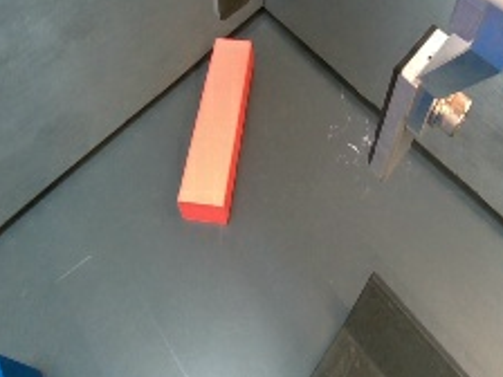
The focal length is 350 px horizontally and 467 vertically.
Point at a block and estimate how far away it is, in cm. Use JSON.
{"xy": [205, 191], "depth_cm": 29.5}
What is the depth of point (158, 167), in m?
0.338
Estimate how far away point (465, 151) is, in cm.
31.4
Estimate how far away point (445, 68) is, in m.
0.099
